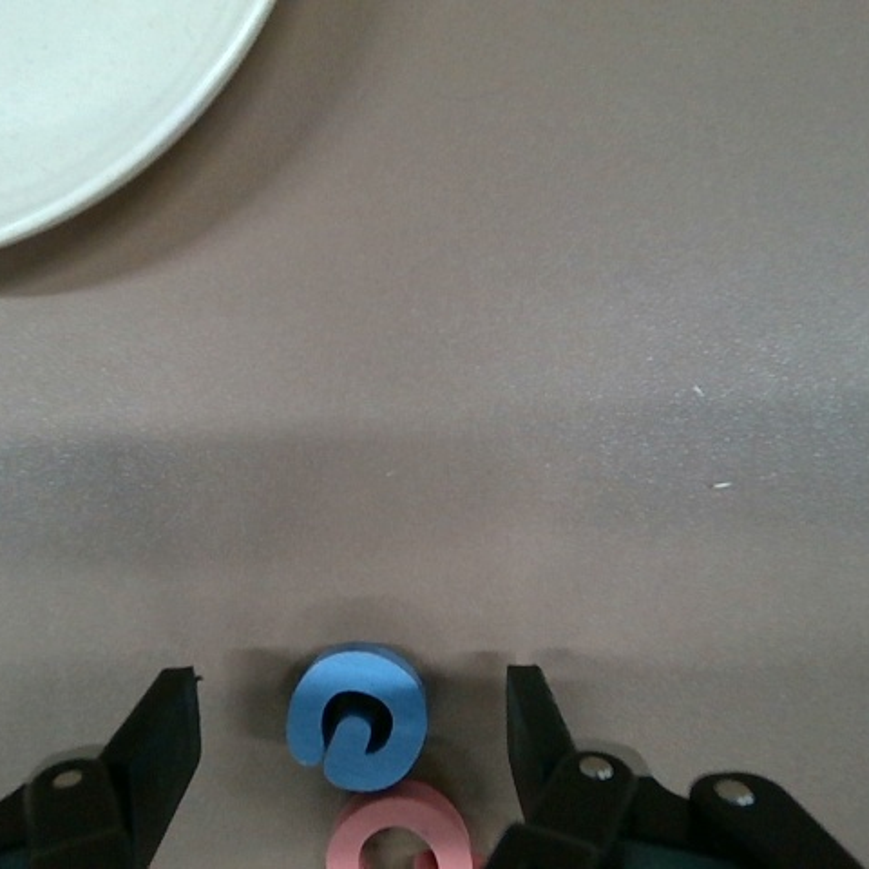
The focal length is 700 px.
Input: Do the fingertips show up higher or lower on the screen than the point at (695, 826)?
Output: Higher
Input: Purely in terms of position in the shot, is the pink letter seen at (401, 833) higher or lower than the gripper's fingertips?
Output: Lower
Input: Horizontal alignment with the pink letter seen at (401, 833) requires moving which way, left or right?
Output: Right
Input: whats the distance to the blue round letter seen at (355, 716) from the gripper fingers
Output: ~6 mm
